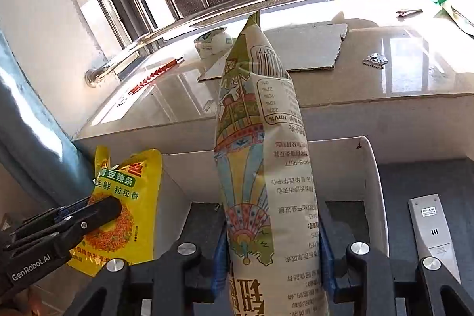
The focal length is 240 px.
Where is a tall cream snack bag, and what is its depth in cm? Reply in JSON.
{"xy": [272, 183], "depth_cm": 9.4}
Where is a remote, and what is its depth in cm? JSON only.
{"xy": [434, 231], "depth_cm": 22.5}
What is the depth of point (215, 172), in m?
0.318
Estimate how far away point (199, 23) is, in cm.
71.1
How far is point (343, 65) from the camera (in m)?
0.350
